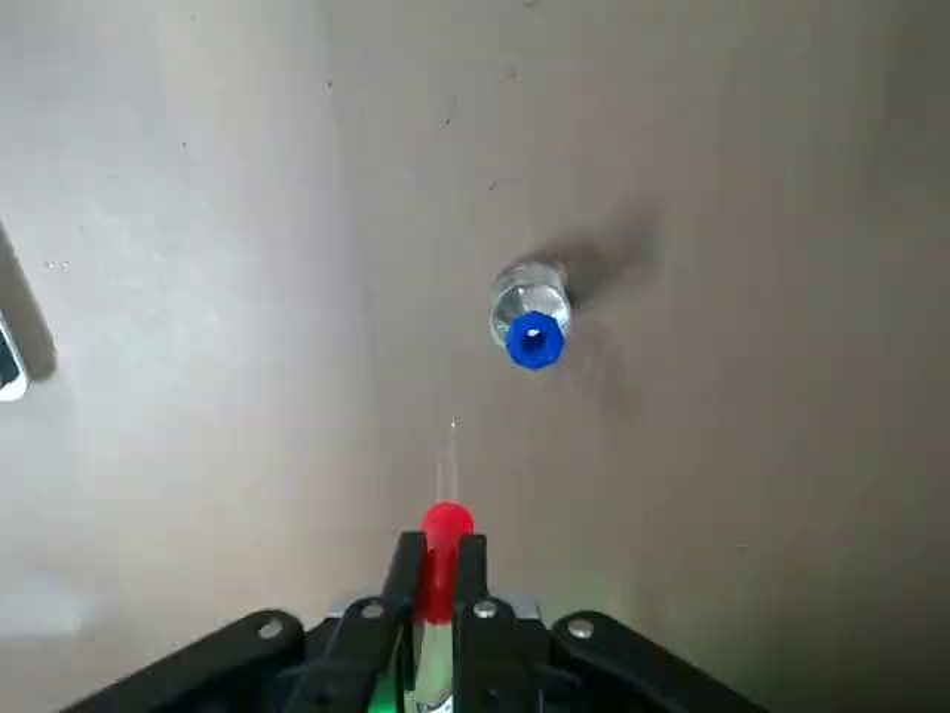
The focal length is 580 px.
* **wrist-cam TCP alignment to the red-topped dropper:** 0 millimeters to the right, 7 millimeters up
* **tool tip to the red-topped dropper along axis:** 10 millimeters
